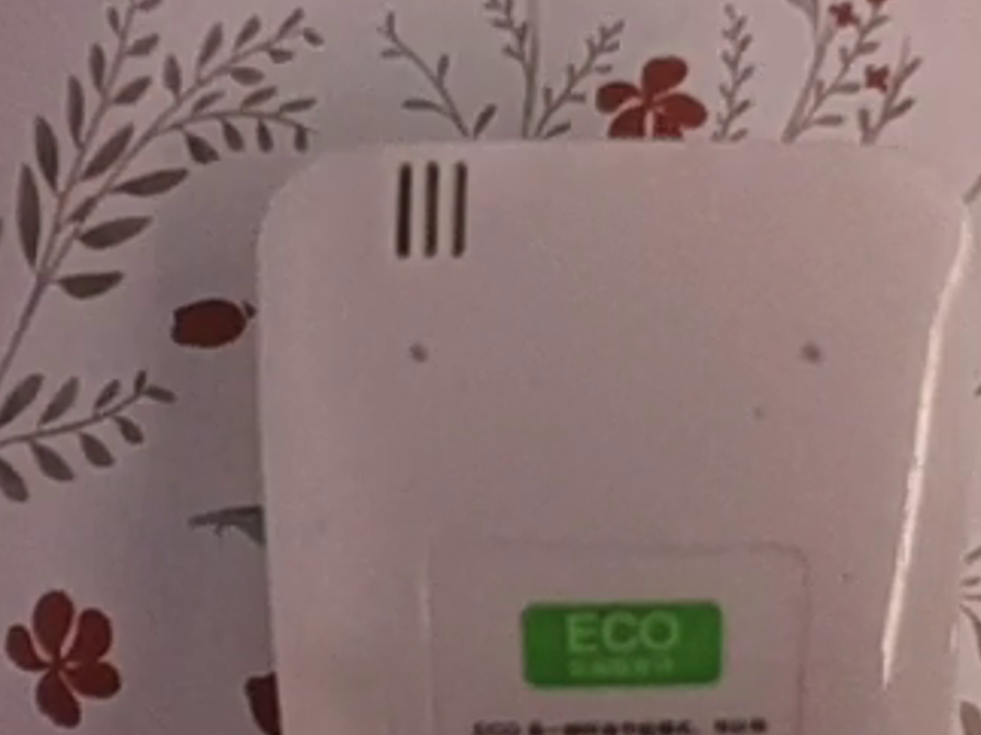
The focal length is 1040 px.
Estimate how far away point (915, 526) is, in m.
0.077
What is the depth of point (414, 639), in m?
0.076
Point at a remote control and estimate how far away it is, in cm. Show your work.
Location: (621, 654)
Opposite edges: (274, 625), (952, 625)
Apparent span = 952 − 274 = 678 px
Real span ≈ 5.4 cm
Distance = focal length × real span / apparent span = 1040 × 5.4 / 678 = 8.3 cm
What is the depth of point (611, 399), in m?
0.076
